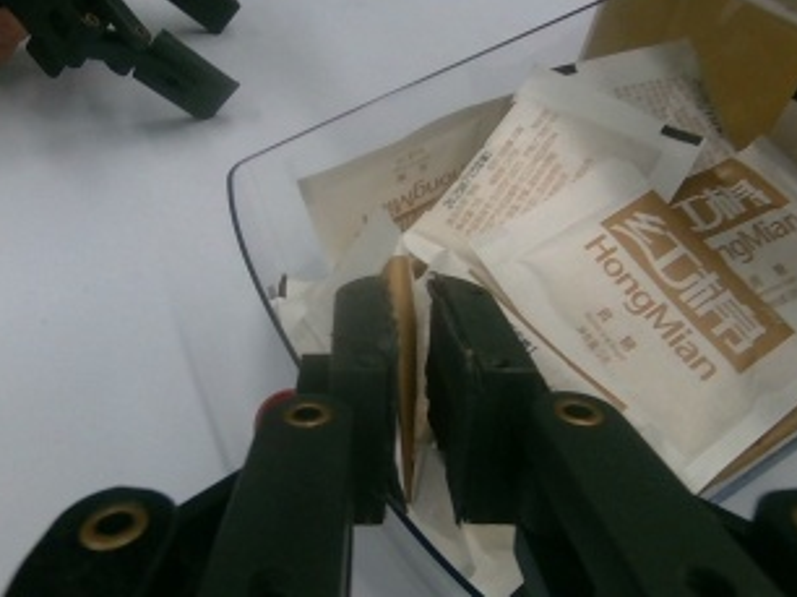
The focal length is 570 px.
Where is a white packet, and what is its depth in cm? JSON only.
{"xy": [631, 295], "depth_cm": 12.4}
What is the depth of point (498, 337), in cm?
8.1
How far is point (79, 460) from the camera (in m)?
0.156
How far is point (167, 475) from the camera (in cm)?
15.4
